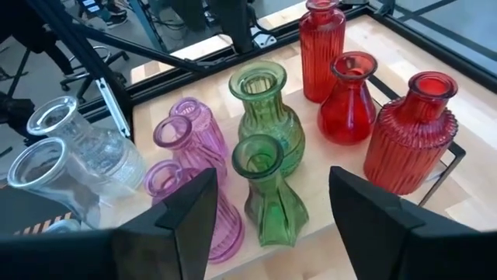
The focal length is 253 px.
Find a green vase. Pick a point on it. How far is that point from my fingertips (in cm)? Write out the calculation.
Where the fingertips would meet: at (272, 181), depth ≈ 10.9 cm
Green vase: at (267, 117), depth ≈ 23.2 cm
Ahead = object depth - fingertip depth = 23.2 - 10.9 = 12.3 cm
Right of the fingertips ≈ 0.8 cm
Down from the fingertips ≈ -3.8 cm
Distance = sqrt(ahead^2 + right^2 + down^2) = sqrt(12.3^2 + 0.8^2 + (-3.8)^2) = 12.9 cm
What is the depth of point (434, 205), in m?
0.392
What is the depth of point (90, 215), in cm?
25.3
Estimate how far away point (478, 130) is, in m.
0.448
